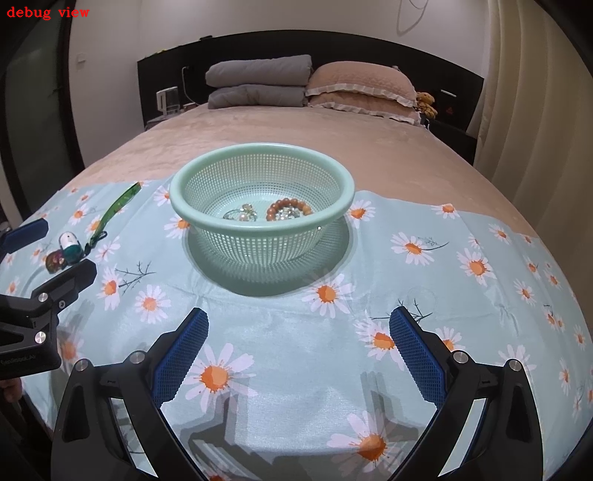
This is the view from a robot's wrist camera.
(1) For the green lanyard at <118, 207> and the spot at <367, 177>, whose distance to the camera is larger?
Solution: spot at <367, 177>
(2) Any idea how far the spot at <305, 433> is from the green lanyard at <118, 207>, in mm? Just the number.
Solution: 436
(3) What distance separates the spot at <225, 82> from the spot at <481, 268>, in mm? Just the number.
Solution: 1484
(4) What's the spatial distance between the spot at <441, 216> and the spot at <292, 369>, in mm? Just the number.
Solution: 329
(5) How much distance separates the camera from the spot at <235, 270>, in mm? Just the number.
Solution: 238
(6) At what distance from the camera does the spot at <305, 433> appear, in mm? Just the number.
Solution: 123
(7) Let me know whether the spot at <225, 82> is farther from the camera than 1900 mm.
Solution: no
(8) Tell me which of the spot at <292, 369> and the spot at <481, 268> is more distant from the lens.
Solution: spot at <481, 268>
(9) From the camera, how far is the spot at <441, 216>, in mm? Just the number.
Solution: 323
